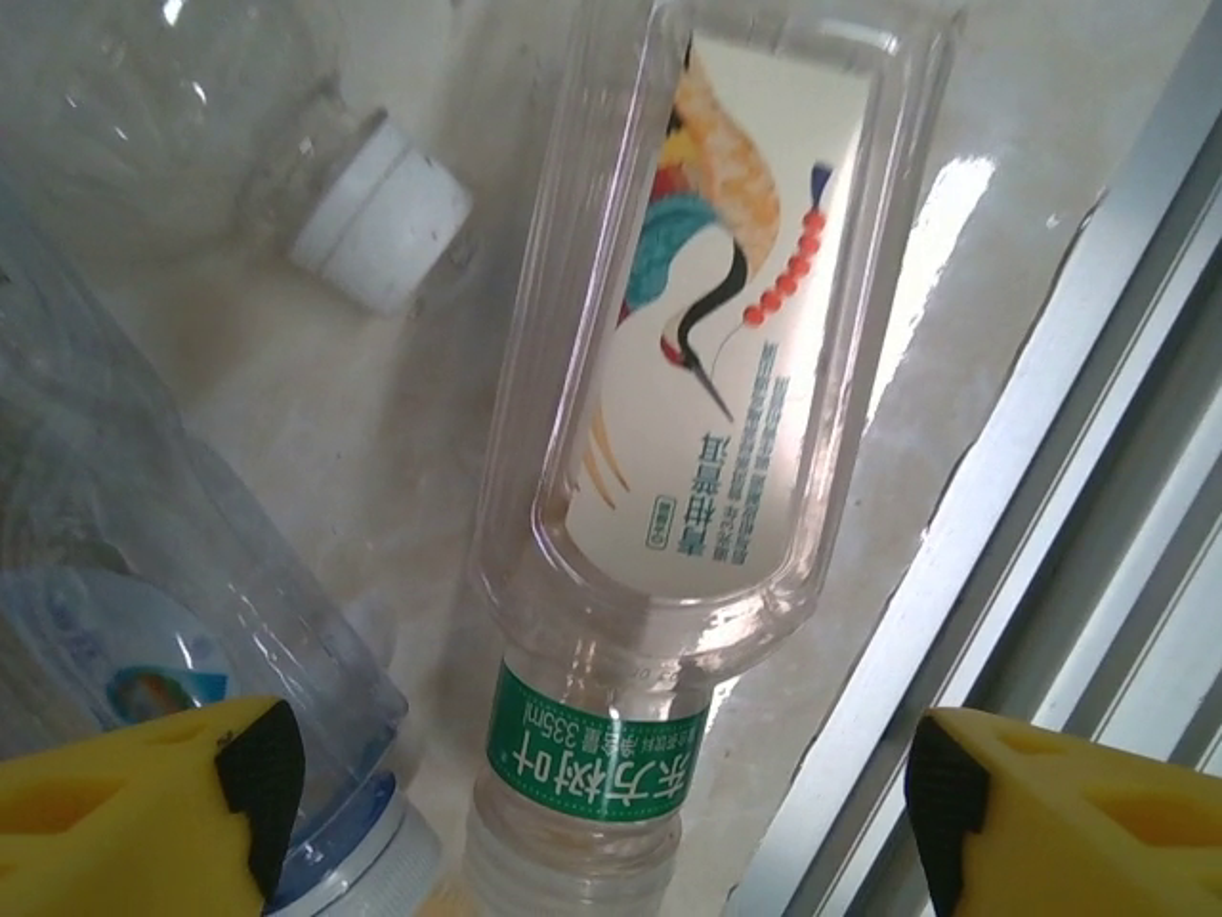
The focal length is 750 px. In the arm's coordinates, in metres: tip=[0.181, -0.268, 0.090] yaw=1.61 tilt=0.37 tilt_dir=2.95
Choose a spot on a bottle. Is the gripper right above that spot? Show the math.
Bottle: at (172, 123)
Going straight down, the gripper lands at: (591, 670)
Gap right in the picture ~ -0.081 m
Gap up in the picture ~ 0.096 m
Picture right, in the arm's axes = (cos(yaw), sin(yaw)) = (cos(1.61), sin(1.61)) = (-0.039, 0.999)
Picture up, in the arm's axes = (-sin(yaw), cos(yaw)) = (-0.999, -0.039)
Move = gap right * picture right + gap up * picture up = -0.081 * (-0.039, 0.999) + 0.096 * (-0.999, -0.039) = (-0.093, -0.085) m
New position = tip + move = (0.181, -0.268) + (-0.093, -0.085) = (0.088, -0.353) m
Length of the move = sqrt((-0.093)**2 + (-0.085)**2) = 0.126 m
Lined up (within 0.02 m)? 0.126 >= 0.02, so no
